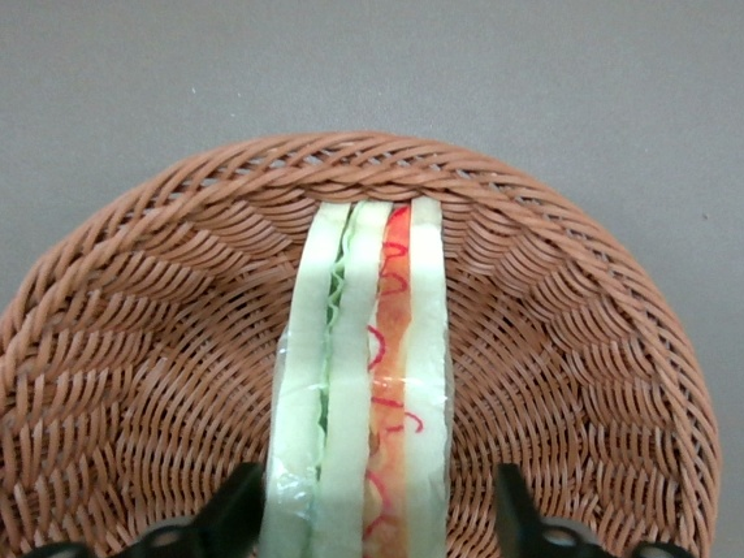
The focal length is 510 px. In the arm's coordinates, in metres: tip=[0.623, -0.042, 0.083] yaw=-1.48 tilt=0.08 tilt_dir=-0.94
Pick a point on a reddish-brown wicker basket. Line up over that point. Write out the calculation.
Reddish-brown wicker basket: pixel (132, 366)
Spot straight below the gripper: (382, 480)
Error right in the picture: about -0.109 m
Error up in the picture: about 0.026 m
Picture right, in the arm's axes = (cos(yaw), sin(yaw)) = (cos(-1.48), sin(-1.48)) = (0.091, -0.996)
Picture up, in the arm's axes = (-sin(yaw), cos(yaw)) = (0.996, 0.091)
Move = error right * picture right + error up * picture up = -0.109 * (0.091, -0.996) + 0.026 * (0.996, 0.091) = (0.016, 0.111) m
Goal = tip + move = (0.623, -0.042) + (0.016, 0.111) = (0.639, 0.069) m
Length of the move = sqrt(0.016^2 + 0.111^2) = 0.112 m
Already lined up (within 0.02 m)? 0.112 >= 0.02, so no
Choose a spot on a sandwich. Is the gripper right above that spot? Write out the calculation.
Sandwich: pixel (366, 416)
Spot straight below the gripper: (382, 480)
Error right in the picture: about -0.005 m
Error up in the picture: about 0.027 m
Picture right, in the arm's axes = (cos(yaw), sin(yaw)) = (cos(-1.48), sin(-1.48)) = (0.091, -0.996)
Picture up, in the arm's axes = (-sin(yaw), cos(yaw)) = (0.996, 0.091)
Move = error right * picture right + error up * picture up = -0.005 * (0.091, -0.996) + 0.027 * (0.996, 0.091) = (0.026, 0.007) m
Goal = tip + move = (0.623, -0.042) + (0.026, 0.007) = (0.649, -0.035) m
Length of the move = sqrt(0.026^2 + 0.007^2) = 0.027 m
Lined up (within 0.02 m)? 0.027 >= 0.02, so no
